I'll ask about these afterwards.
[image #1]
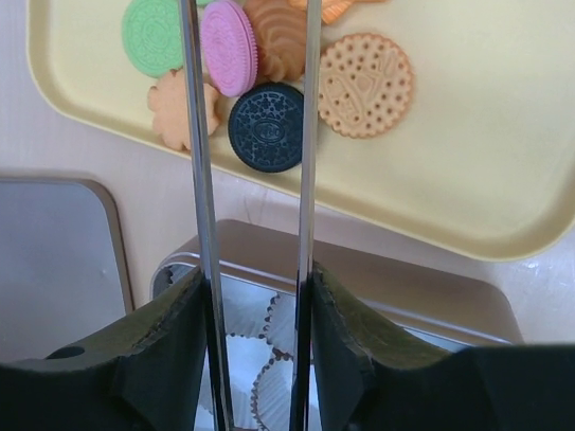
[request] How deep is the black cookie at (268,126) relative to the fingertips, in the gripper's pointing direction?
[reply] 94 mm
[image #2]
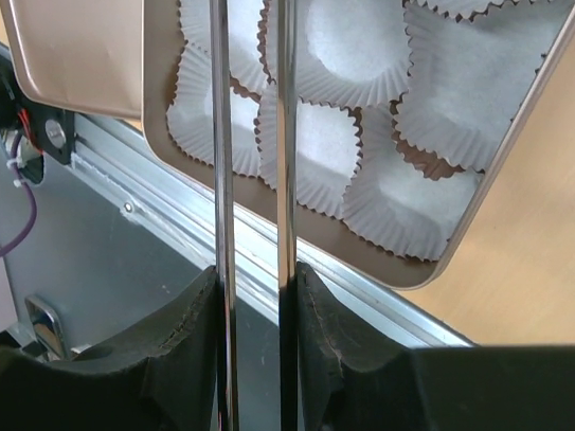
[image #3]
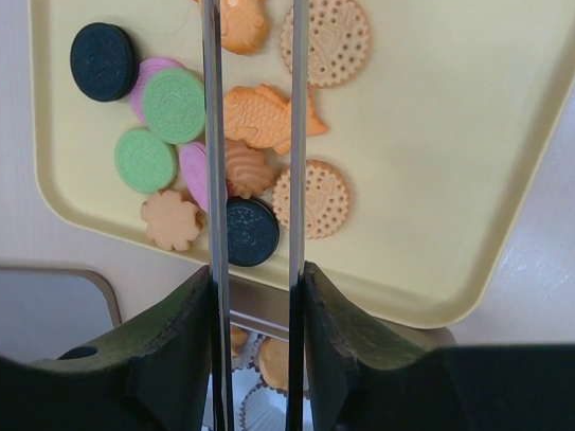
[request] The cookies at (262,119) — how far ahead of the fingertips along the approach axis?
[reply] 118 mm
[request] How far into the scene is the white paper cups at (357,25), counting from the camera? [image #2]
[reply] 184 mm
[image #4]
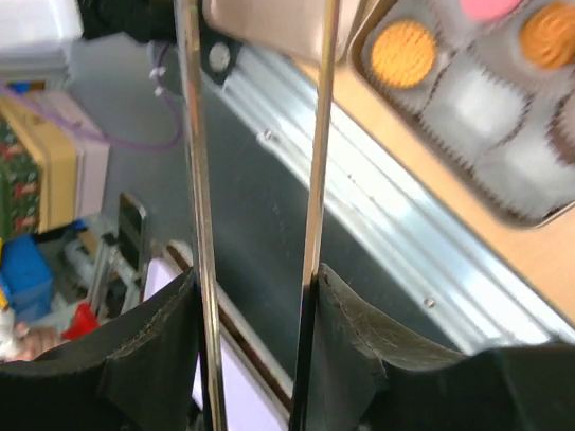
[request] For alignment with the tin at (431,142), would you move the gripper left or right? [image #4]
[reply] Right
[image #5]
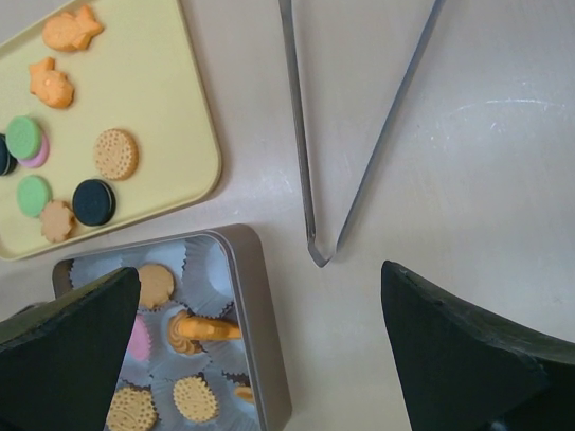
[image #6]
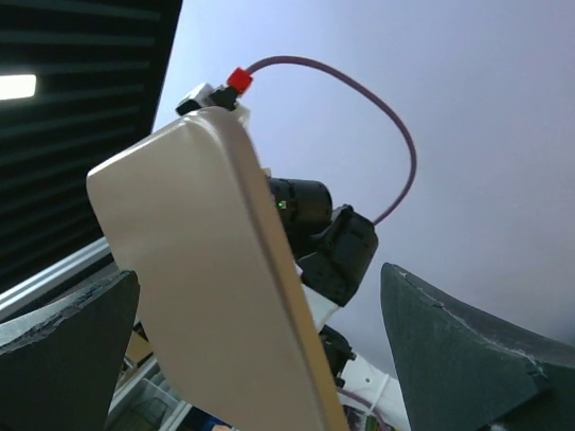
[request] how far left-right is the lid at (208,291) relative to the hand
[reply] Left by 30 mm
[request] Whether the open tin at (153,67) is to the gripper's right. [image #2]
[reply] No
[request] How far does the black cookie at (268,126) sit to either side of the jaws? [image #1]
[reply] Right by 3 mm
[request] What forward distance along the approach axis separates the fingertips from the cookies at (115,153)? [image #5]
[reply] 219 mm
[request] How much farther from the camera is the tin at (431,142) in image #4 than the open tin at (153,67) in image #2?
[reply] 68 mm
